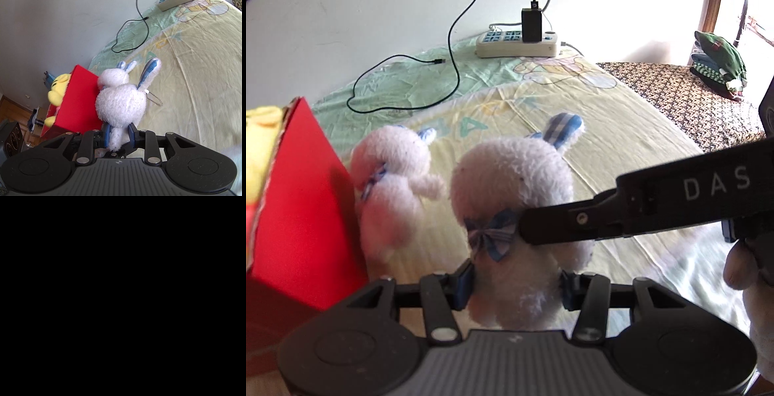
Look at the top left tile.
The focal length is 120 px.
### Judging from the image, how far is the yellow plush at (59,87) from the box at (80,101) (m)? Tell me briefly.
I get 0.064m.

### Is it the yellow plush at (59,87) or the point at (23,154) that's closer to the camera? Tell me briefly.
I'd say the point at (23,154).

### So how much further back is the point at (116,73) than the point at (217,102), then (m)? Tell me briefly.
0.149m.

